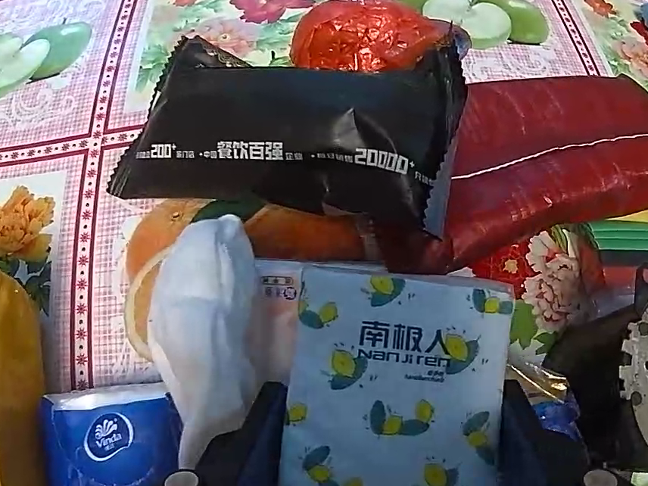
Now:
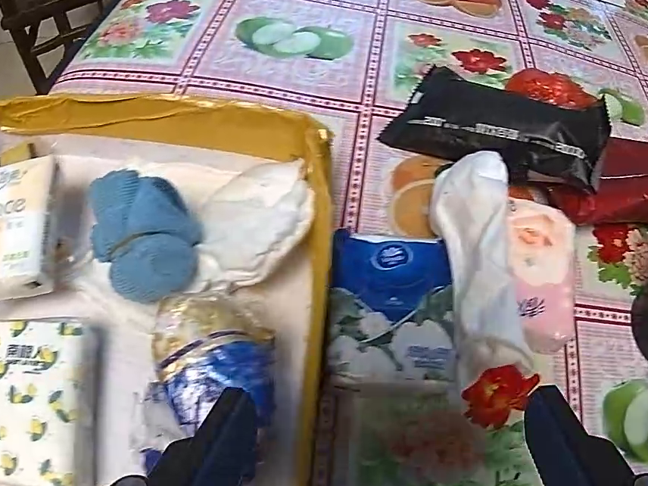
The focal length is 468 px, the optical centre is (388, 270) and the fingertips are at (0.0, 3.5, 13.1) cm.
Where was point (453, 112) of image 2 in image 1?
[186, 122]
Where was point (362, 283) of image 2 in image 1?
out of view
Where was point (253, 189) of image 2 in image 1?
out of view
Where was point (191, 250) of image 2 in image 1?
out of view
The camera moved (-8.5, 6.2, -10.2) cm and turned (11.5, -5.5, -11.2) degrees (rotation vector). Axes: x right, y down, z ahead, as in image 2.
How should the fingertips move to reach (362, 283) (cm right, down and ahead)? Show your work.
Same point in image 1: out of view, so can't triangulate
Estimated depth ≈ 20.5 cm
Right of the camera = (x - centre x) × depth / focal length = (362 - 388) × 20.5 / 468 = -1.1 cm
Down from the camera = (y - centre y) × depth / focal length = (283 - 270) × 20.5 / 468 = 0.6 cm
From the fingertips = (right, down, depth) - fingertips = (-1.1, 0.6, 20.5) - (0.0, 3.5, 13.1) = (-1.1, -2.9, 7.4) cm
Would the fingertips close on that exact spot? no
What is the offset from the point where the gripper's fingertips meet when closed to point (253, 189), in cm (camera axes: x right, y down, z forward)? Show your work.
Same point in image 1: out of view, so can't triangulate
Estimated depth ≈ 20.6 cm
Right of the camera ≈ -6.2 cm
Down from the camera ≈ -3.7 cm
From the fingertips = (right, down, depth) - fingertips = (-6.2, -3.7, 20.6) - (0.0, 3.5, 13.1) = (-6.2, -7.2, 7.5) cm
Would the fingertips close on that exact spot? no
